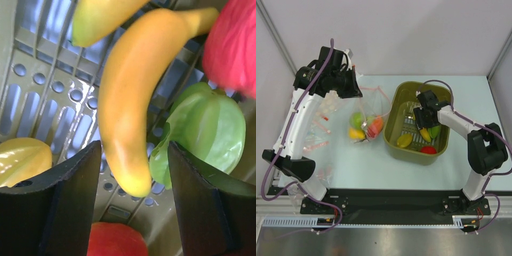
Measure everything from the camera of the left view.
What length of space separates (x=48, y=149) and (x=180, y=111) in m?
0.121

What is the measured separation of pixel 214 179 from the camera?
0.080 metres

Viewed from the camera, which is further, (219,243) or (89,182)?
(89,182)

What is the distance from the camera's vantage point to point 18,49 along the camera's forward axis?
0.549ft

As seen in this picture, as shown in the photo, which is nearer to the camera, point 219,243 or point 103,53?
point 219,243

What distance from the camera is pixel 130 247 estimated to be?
21.3 centimetres

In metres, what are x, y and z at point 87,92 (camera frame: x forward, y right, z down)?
(0.182, -0.035, -0.031)

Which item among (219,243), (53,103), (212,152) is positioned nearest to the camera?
(219,243)

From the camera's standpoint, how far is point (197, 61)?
0.549 ft

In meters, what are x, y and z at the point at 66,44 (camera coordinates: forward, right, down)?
(0.166, -0.049, -0.066)

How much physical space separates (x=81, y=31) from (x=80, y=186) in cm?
9.6

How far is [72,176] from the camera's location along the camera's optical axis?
3.79 inches

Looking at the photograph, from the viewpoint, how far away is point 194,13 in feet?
0.476

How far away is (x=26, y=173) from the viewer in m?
0.171

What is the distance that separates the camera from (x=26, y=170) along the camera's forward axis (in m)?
0.172

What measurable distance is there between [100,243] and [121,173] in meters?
0.097

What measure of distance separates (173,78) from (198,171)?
0.105 m

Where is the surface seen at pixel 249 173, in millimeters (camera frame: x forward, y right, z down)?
(166, 99, 37)

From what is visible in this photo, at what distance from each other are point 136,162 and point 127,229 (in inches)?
4.40

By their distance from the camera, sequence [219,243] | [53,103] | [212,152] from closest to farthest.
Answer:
[219,243] < [212,152] < [53,103]

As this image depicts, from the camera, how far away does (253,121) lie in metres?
0.172

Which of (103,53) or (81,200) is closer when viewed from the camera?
(81,200)
